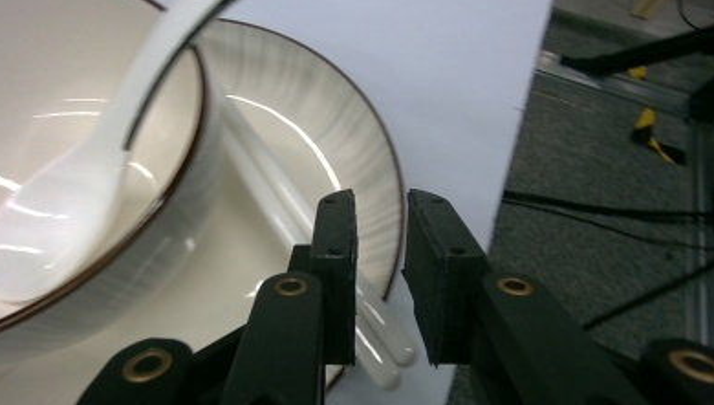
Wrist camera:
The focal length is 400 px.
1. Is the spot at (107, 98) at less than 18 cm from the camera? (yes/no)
Yes.
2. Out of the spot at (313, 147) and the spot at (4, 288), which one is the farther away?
Probably the spot at (313, 147).
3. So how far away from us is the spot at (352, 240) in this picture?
8.1 cm from the camera.
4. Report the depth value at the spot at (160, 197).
It's 8.7 cm away.
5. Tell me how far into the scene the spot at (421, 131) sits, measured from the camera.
18.8 cm, roughly.
